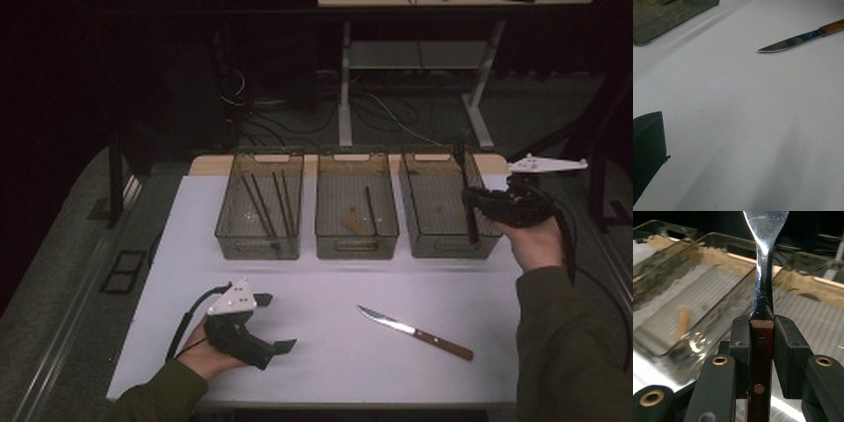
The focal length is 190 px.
Of the wood-handled utensil located at (x=762, y=272) and the point at (x=693, y=349), the one with the larger depth is the point at (x=693, y=349).
Of the point at (x=728, y=373) and the point at (x=677, y=374), the one with the larger depth is the point at (x=677, y=374).
Of the point at (x=704, y=275) and the point at (x=798, y=301), the one with the larger depth is the point at (x=704, y=275).
Of the point at (x=802, y=295) and the point at (x=820, y=347), the one with the larger depth is the point at (x=802, y=295).
The distance from the wood-handled utensil located at (x=762, y=272) to the point at (x=820, y=347) is twenty-two centimetres.
